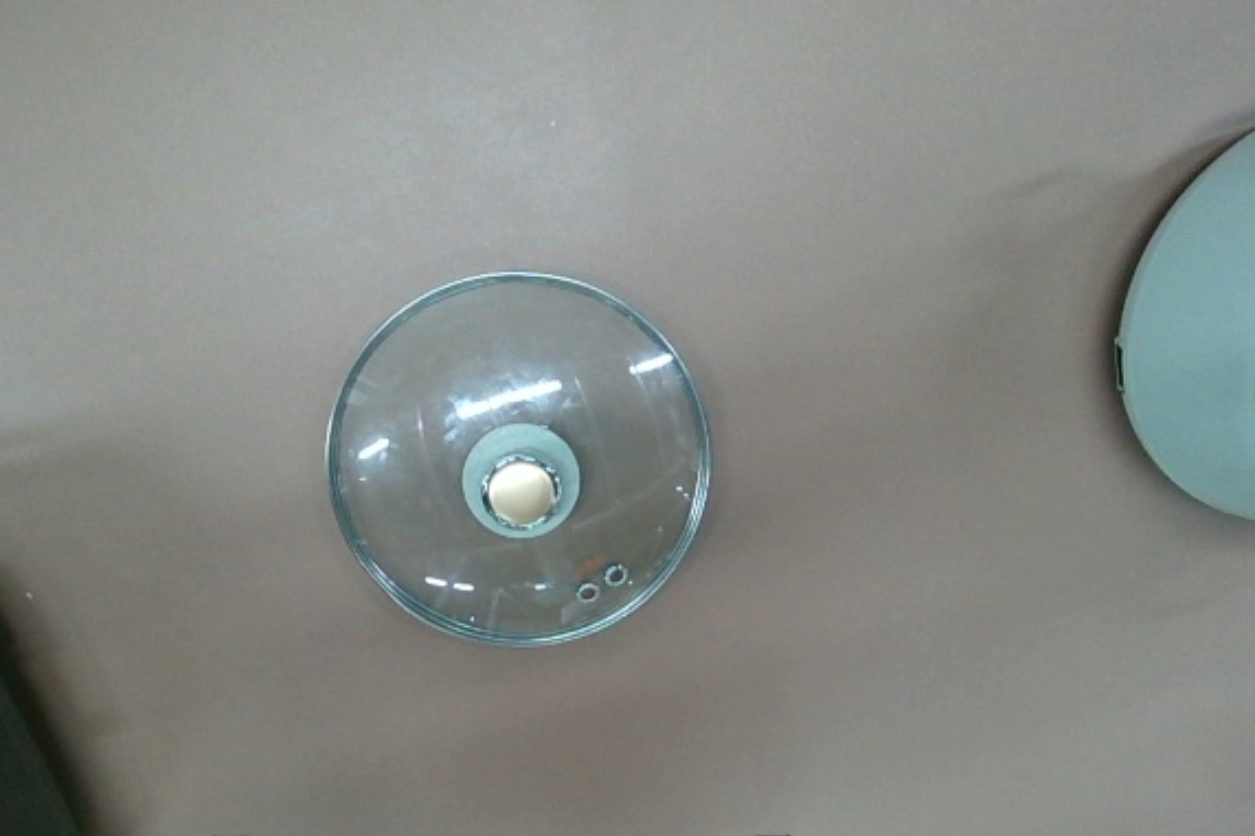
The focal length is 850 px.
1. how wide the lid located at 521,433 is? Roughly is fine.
238 mm
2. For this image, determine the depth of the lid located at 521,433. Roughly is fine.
500 mm
